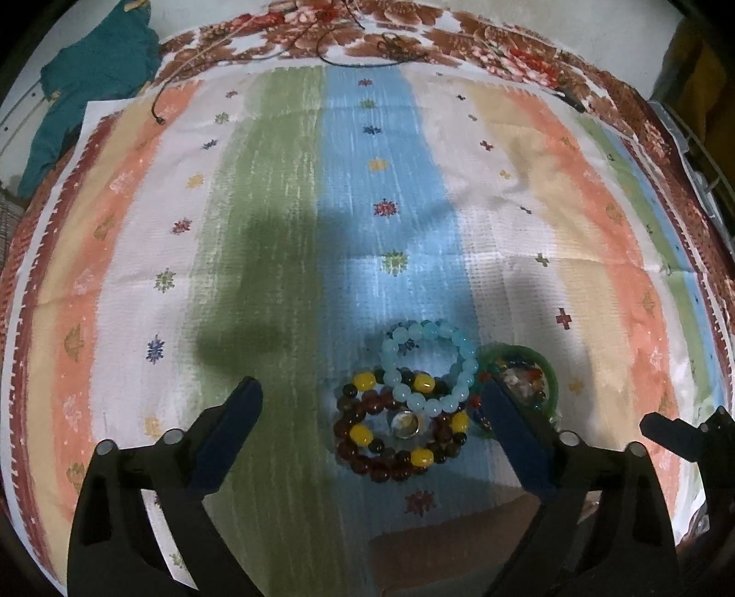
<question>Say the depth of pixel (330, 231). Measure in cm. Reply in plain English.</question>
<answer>The camera is separated from pixel (330, 231) by 22.1 cm.</answer>
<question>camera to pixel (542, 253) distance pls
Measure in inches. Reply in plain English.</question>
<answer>Looking through the camera, pixel (542, 253) is about 9.0 in away.</answer>
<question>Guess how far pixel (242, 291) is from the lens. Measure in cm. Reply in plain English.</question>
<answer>Measured from the camera, pixel (242, 291) is 19.4 cm away.</answer>
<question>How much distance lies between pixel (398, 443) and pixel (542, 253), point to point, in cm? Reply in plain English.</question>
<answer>The segment joining pixel (398, 443) and pixel (542, 253) has a length of 20.8 cm.</answer>
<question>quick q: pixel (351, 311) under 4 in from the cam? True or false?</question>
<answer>False.</answer>
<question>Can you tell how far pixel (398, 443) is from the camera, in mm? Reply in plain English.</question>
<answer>The distance from the camera to pixel (398, 443) is 170 mm.</answer>
